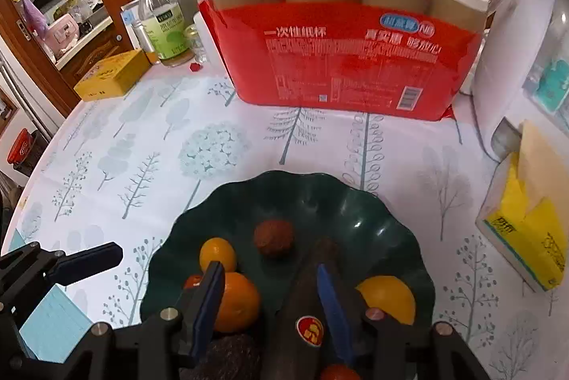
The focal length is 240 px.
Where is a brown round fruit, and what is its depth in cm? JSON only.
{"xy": [273, 238], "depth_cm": 18.8}
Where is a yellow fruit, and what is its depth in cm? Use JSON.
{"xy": [388, 298], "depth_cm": 13.8}
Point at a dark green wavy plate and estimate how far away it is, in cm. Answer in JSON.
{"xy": [369, 208], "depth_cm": 19.4}
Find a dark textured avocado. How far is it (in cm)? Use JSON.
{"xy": [226, 372], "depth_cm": 12.5}
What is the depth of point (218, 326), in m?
0.155
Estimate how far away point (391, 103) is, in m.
0.242
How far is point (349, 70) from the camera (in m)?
0.210
